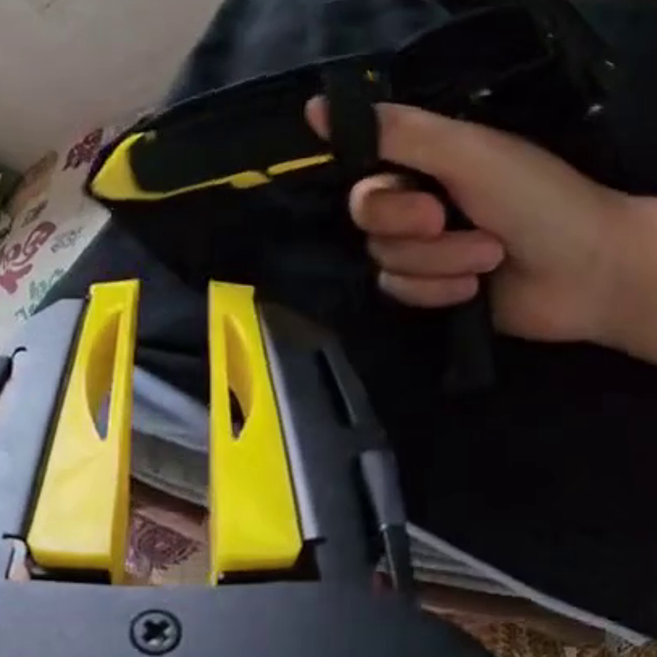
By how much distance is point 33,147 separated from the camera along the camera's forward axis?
135.6cm

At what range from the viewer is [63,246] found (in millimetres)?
1008

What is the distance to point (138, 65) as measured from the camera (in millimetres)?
1180

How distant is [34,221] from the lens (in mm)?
1188

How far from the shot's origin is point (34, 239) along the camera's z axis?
1.12m

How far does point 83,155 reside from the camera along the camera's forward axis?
50.52 inches

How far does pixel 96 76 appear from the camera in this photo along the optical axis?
3.868 feet

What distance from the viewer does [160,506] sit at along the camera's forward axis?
46.0 cm

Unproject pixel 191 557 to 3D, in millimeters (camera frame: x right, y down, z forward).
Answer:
(-134, 257, 458)

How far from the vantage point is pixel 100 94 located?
1236 mm
